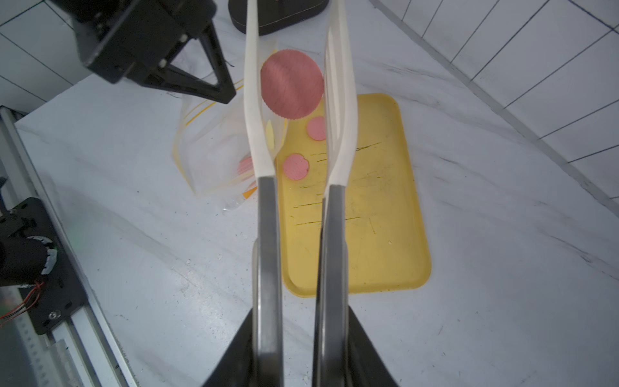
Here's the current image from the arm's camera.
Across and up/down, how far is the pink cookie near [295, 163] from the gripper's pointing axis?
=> 1.2 centimetres left, 3.3 centimetres down
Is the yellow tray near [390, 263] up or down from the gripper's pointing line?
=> down
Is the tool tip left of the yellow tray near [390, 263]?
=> yes
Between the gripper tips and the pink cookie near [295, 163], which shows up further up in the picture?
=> the pink cookie near [295, 163]
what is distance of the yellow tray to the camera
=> 32.7 centimetres
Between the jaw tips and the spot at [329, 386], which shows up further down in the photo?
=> the spot at [329, 386]
